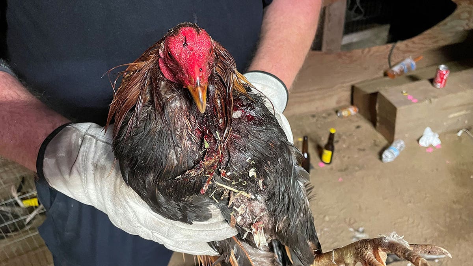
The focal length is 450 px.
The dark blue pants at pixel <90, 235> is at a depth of 0.618 meters.
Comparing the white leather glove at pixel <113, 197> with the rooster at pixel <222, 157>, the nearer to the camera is the rooster.
